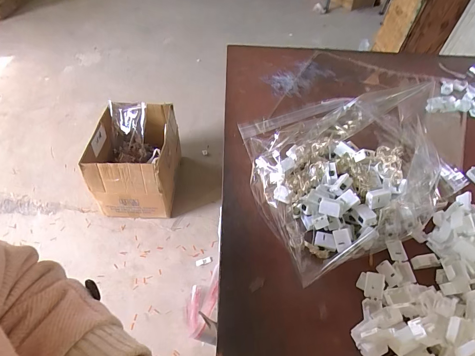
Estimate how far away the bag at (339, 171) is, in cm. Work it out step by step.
Edge pixels: (259, 206), (438, 155)
True span ~ 23.8 cm
Span in the image = sqrt((438 - 259)**2 + (206 - 155)**2) = 186 px
Focal length ~ 290 px
Depth = focal length * true span / span in the image = 290 * 23.8 / 186 = 37.1 cm
